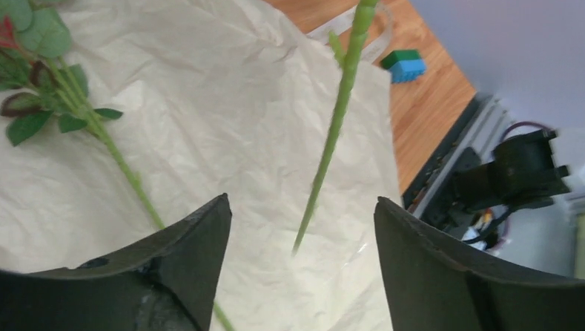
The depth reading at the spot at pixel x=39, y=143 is 0.25 m.
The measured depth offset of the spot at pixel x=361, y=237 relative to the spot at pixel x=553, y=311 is 0.33 m.
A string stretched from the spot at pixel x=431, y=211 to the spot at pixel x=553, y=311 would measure 0.43 m.
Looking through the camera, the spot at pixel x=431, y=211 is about 0.44 m away.
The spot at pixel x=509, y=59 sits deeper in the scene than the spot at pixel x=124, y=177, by 0.34 m.
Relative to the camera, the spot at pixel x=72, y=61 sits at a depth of 0.28 m.
